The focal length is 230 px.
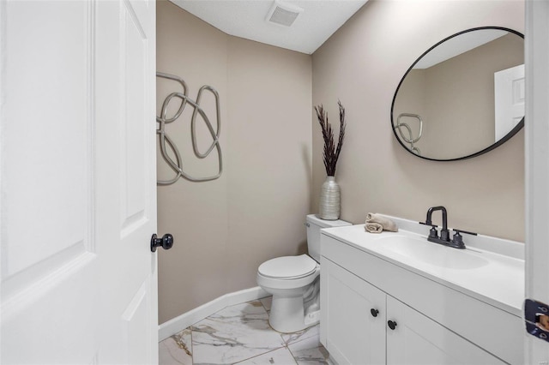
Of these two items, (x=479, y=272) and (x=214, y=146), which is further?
(x=214, y=146)

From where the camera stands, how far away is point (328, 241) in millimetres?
1425

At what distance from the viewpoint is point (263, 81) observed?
2.23 metres

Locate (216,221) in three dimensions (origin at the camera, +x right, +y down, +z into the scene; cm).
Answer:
(-50, 34, 202)

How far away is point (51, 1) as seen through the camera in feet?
0.94

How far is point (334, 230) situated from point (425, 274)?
0.60m

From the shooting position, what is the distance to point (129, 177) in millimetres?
584

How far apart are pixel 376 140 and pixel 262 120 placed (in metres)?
1.05

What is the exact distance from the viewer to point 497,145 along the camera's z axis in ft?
3.47

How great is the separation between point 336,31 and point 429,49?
980mm

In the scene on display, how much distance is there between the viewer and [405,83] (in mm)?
1464

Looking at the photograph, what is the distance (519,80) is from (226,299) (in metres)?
2.36

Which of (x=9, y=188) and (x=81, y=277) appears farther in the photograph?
(x=81, y=277)

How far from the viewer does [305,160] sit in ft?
7.99

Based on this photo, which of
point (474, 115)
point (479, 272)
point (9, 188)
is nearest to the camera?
point (9, 188)

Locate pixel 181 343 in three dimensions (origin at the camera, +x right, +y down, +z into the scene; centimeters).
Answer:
(-65, 112, 163)

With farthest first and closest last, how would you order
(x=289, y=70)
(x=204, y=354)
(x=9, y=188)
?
(x=289, y=70) → (x=204, y=354) → (x=9, y=188)

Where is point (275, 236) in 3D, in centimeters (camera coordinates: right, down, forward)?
(1, 54, 230)

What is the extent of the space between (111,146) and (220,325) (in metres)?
1.84

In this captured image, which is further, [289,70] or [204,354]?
[289,70]

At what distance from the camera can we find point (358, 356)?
1.20m

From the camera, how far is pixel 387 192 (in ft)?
5.24

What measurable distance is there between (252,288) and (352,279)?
127cm
